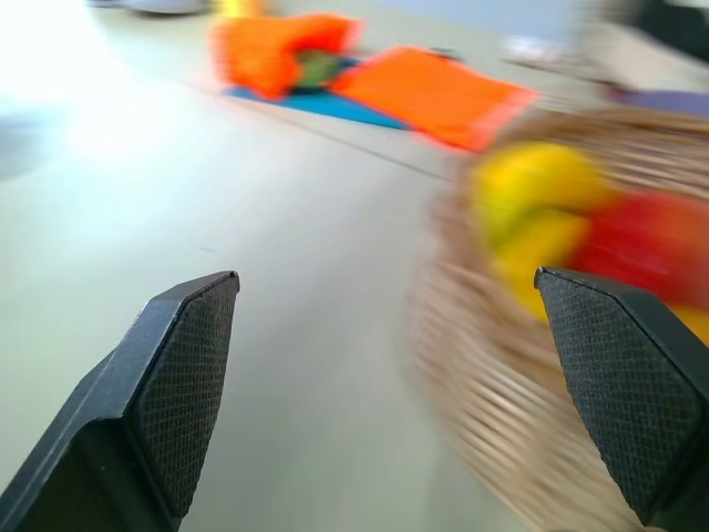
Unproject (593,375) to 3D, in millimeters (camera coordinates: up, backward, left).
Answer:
(-20, -80, -45)

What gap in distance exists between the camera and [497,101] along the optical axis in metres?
0.46

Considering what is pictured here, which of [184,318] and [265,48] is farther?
[265,48]

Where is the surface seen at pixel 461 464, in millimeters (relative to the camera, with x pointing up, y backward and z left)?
(-82, -179, -46)

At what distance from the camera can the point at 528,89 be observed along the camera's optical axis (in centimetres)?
49.1

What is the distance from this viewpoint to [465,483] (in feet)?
0.57

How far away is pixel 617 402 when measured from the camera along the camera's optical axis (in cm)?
7.3

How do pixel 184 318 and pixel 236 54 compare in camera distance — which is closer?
pixel 184 318

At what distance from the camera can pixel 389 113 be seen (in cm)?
42.5

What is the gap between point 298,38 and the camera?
0.42 meters

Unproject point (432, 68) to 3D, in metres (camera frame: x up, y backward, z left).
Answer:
(0.230, -0.507, -0.097)

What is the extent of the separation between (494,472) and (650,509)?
0.12 m

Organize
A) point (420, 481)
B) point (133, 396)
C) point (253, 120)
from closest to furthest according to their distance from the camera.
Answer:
1. point (133, 396)
2. point (420, 481)
3. point (253, 120)

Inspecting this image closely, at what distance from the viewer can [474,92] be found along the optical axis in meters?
0.47

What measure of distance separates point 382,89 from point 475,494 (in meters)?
0.40

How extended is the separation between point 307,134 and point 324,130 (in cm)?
1.7

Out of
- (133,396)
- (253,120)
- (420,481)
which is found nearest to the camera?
(133,396)

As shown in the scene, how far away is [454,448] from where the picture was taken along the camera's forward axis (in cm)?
18.4

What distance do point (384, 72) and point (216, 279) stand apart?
0.46m

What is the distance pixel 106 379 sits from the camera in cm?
6.1

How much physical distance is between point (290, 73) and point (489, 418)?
386 millimetres

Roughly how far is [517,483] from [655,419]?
0.396 ft

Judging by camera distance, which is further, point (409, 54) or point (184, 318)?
point (409, 54)
